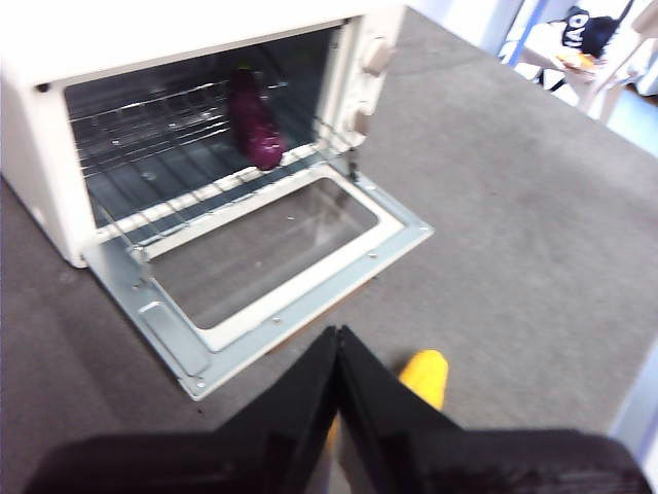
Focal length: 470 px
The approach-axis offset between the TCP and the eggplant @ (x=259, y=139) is thirty-five centimetres.
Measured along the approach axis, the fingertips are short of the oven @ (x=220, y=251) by thirty-four centimetres.
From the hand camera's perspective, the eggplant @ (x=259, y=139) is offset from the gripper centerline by one centimetre up.
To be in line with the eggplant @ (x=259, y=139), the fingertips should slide eight centimetres to the left.
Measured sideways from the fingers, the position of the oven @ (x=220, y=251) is twelve centimetres to the left.
